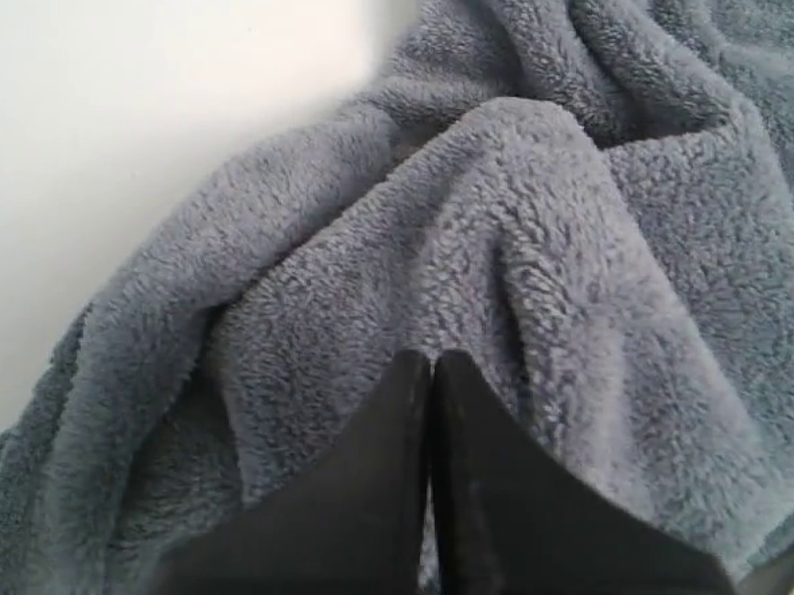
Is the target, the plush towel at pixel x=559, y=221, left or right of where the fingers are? right
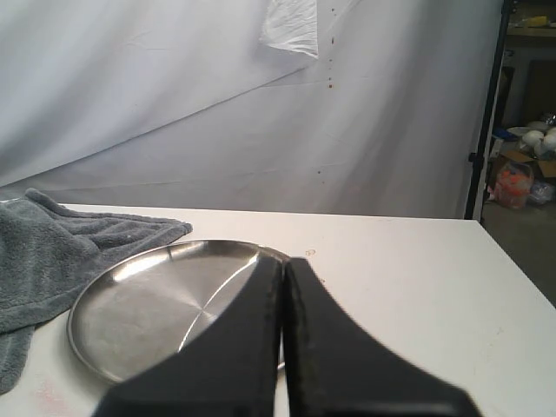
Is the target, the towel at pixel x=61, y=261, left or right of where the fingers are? left
